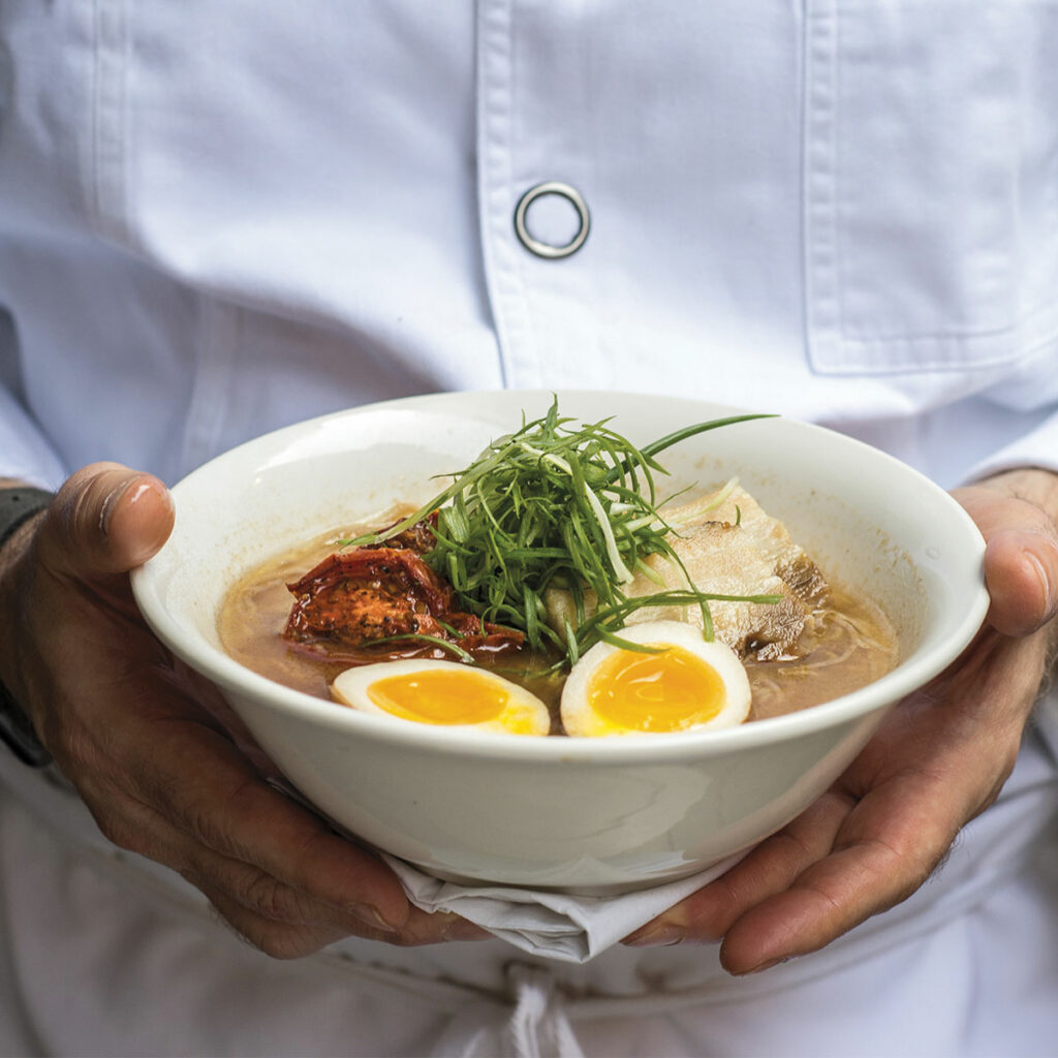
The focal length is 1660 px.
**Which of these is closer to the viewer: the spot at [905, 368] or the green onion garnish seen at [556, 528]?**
The green onion garnish seen at [556, 528]

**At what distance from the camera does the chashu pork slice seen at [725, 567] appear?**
~43.6 cm

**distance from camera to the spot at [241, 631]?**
~42.9 cm

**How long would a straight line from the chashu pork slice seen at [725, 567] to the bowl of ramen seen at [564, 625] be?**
~5.1 cm

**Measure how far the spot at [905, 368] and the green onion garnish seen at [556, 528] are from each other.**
~16.6 cm

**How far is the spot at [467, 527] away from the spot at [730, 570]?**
~7.0 cm

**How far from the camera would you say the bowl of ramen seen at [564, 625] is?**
~41.2 cm

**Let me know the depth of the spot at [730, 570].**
~43.5 cm

